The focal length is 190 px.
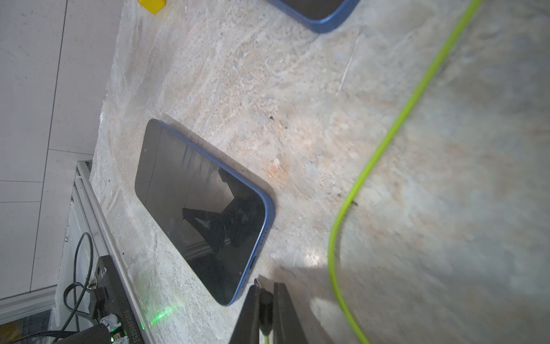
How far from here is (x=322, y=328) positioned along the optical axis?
0.284ft

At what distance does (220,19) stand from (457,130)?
15.1 cm

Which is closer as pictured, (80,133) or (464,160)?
(464,160)

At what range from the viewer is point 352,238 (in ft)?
0.265

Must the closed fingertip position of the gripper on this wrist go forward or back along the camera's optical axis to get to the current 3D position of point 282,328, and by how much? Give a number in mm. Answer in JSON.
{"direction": "back", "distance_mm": 27}

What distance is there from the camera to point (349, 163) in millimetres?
82

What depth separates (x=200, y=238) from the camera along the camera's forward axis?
0.131m

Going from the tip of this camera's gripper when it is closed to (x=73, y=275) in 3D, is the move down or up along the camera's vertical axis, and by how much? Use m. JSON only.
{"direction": "down", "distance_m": 0.099}

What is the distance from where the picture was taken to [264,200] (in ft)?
0.329

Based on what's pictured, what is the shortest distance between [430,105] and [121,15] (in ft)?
1.178

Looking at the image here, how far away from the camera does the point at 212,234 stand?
12.4cm

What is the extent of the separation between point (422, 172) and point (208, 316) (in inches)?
5.73

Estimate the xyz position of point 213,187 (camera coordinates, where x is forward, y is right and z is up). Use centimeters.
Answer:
(12.4, -3.4, -0.3)

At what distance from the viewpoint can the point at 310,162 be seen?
9.3 centimetres

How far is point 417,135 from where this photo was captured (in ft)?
0.228

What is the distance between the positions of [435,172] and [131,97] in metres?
0.285

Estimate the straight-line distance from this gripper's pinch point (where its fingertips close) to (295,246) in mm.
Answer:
23

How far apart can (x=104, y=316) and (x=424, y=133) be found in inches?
12.50

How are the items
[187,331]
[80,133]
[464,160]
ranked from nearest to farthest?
1. [464,160]
2. [187,331]
3. [80,133]

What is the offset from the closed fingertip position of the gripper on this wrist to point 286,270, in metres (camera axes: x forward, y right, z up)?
(0.004, 0.005, 0.009)

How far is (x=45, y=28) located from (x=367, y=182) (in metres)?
0.440

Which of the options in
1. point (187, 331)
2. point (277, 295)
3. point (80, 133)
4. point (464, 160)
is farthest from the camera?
point (80, 133)

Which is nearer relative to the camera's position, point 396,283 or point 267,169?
point 396,283

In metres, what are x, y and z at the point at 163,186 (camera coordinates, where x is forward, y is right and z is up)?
(0.158, -0.084, -0.003)

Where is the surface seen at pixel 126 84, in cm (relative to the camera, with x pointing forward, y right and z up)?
(23.7, -17.3, 11.3)

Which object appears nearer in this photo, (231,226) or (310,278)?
(310,278)

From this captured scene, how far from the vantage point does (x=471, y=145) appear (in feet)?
0.201
